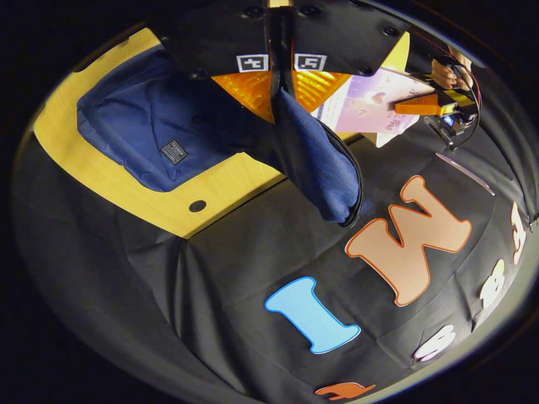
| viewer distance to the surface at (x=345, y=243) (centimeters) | 43.8 |
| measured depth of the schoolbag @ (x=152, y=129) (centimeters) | 22.0 |
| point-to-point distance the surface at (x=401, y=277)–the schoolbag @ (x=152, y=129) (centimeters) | 65.2 |
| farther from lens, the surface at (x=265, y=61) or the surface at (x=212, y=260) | surface at (x=212, y=260) |
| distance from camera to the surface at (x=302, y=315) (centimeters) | 37.4 |
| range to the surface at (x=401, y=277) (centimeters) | 33.7 |
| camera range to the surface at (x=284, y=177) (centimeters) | 63.2 |
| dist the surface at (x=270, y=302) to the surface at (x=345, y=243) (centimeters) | 27.2 |
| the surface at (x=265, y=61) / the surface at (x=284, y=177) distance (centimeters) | 58.0 |
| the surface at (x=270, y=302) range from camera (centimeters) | 41.7 |
